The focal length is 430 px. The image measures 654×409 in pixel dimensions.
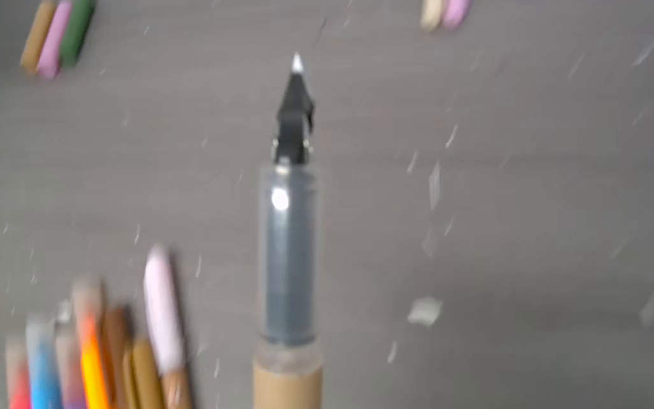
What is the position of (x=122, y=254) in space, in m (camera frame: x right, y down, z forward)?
(-0.117, 0.027, 0.233)

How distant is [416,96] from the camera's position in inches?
8.68

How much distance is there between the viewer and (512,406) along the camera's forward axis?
0.17 metres

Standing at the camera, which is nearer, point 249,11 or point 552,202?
point 552,202

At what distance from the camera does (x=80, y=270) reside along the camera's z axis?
0.779 ft

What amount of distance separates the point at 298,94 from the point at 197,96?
21.2cm

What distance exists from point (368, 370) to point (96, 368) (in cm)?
13.3

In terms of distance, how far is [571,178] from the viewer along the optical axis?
7.50 inches

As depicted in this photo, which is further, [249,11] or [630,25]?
[249,11]

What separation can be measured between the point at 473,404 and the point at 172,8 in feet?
0.92

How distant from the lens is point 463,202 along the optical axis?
0.20 meters

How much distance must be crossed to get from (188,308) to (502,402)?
14.7cm

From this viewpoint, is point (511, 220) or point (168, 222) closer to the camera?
point (511, 220)

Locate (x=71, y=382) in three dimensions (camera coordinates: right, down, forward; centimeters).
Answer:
(-13.0, 8.5, 20.2)

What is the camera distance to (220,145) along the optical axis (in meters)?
0.24

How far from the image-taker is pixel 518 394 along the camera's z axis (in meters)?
0.17

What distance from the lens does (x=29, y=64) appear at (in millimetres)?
302
